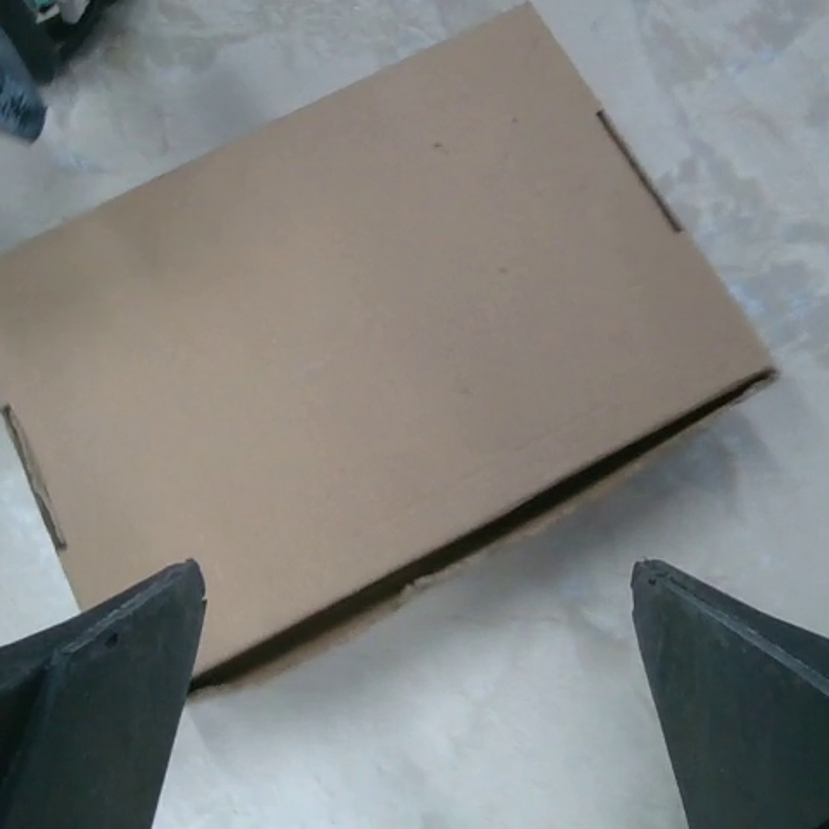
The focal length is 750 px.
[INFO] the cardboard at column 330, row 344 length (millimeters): 255
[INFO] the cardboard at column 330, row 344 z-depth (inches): 11.0
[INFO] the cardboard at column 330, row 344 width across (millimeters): 181
